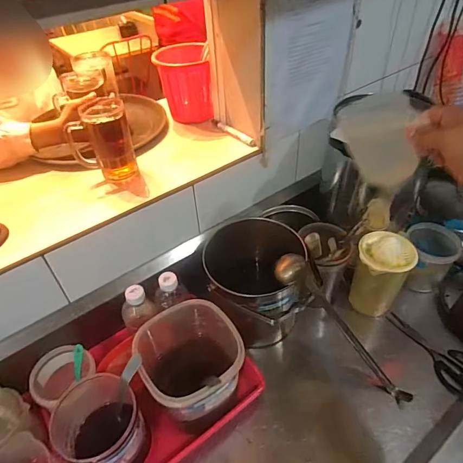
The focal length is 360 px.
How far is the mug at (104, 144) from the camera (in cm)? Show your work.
Edge pixels: (96, 97), (118, 184)
Actual size: about 17.1 cm
Size in the image = sqrt((118 - 96)^2 + (184 - 97)^2) = 90 px
Distance from the camera = focal length * actual size / size in the image = 360 * 17.1 / 90 = 68.4 cm
